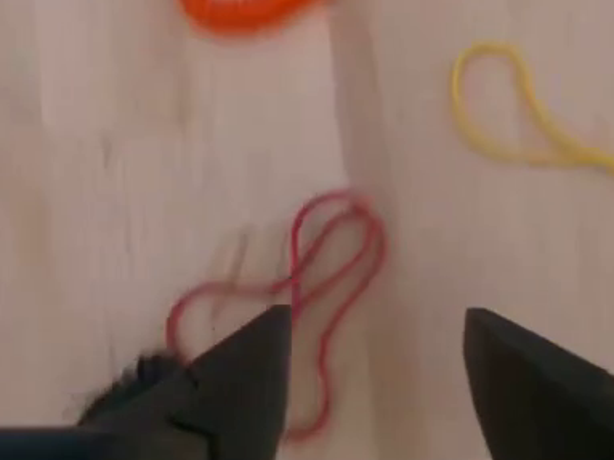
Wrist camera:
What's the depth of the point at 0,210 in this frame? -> 162 mm
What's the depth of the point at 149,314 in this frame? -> 158 mm
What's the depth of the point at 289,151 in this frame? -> 164 mm
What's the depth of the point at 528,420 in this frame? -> 75 mm
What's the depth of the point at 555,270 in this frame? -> 160 mm
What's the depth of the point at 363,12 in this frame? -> 170 mm
